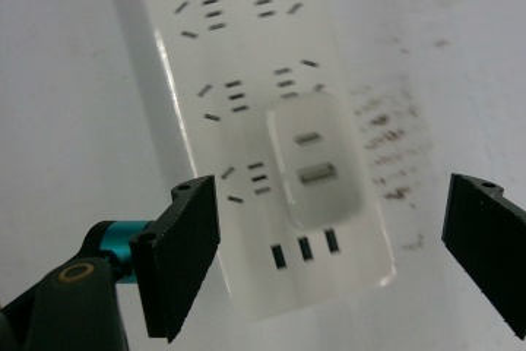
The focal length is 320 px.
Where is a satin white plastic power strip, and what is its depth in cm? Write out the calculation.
Pixel: (265, 116)
Edge pixels: (193, 162), (353, 117)
Span in pixels = √((353 - 193)² + (162 - 117)²) = 166 px
True span ≈ 8.3 cm
Depth = focal length · true span / span in pixels = 320 · 8.3 / 166 = 16.0 cm
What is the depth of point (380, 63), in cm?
19.0
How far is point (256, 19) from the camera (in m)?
0.157
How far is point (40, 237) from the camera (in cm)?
18.0
